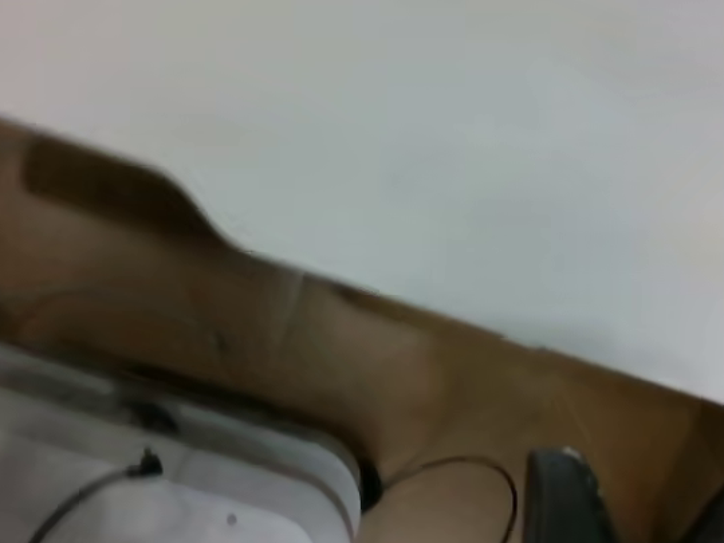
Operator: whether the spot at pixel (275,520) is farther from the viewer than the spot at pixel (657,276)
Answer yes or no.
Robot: yes
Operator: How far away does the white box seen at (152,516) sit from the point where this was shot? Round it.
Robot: It's 0.75 meters away.
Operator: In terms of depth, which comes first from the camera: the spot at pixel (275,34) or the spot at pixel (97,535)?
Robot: Closer: the spot at pixel (275,34)
